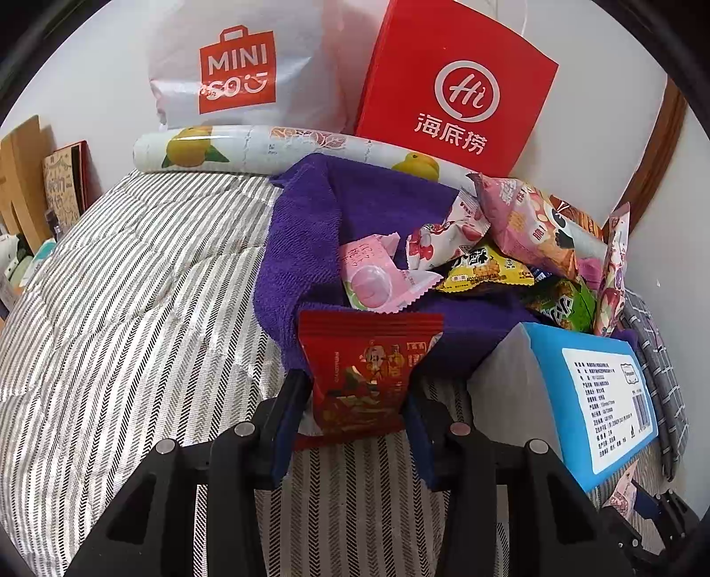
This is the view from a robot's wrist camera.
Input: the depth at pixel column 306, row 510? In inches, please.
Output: 3.5
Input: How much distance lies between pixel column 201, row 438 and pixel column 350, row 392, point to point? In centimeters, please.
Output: 7.2
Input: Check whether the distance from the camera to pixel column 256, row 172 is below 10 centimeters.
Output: no
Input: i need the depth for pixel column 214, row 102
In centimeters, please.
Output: 20.5
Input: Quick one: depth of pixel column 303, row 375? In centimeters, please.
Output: 10.5
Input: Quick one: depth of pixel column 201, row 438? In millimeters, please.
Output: 99
